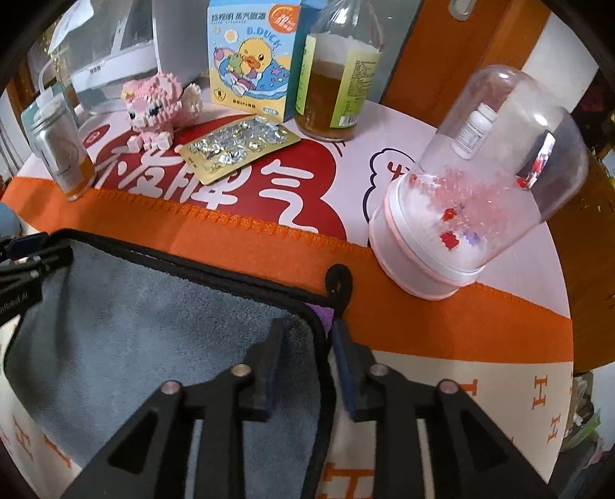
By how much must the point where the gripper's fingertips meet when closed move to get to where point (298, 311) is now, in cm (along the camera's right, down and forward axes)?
(-0.7, -0.8, 0.7)

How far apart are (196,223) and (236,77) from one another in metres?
0.193

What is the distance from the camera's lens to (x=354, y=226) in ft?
0.645

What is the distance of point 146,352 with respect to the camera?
0.387 feet

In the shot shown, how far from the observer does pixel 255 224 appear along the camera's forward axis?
0.179 meters

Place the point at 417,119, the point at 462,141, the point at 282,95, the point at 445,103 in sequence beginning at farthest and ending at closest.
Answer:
the point at 417,119, the point at 445,103, the point at 282,95, the point at 462,141

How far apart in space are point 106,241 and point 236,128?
17.4 cm

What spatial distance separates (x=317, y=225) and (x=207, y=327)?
4.52 inches

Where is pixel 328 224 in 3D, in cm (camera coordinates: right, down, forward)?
(1.7, -3.3, 19.3)

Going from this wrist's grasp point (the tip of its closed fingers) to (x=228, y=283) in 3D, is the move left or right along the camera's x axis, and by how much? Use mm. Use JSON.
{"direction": "left", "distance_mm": 52}

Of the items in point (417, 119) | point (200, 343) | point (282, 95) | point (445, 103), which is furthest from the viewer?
point (417, 119)

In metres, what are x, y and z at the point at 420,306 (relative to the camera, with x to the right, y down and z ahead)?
(0.090, 0.035, 0.172)

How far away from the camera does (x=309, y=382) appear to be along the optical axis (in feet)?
0.402

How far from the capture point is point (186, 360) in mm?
119

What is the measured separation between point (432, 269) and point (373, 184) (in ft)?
0.384

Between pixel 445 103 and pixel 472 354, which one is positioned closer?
pixel 472 354

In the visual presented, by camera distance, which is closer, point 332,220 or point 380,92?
point 332,220

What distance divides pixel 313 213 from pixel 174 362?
0.154 m

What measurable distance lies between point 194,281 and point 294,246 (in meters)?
0.078

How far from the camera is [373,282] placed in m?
0.175

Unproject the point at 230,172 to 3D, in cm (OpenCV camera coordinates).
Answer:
(-7.1, -8.4, 19.5)

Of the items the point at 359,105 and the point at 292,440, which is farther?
the point at 359,105

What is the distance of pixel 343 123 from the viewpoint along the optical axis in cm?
21.5

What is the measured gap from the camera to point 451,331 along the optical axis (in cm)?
16.8

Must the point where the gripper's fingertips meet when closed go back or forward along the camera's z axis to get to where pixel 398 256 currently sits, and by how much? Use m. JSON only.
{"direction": "forward", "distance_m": 0.031}

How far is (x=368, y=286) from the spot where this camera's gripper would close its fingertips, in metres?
0.065

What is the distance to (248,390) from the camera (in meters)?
0.072
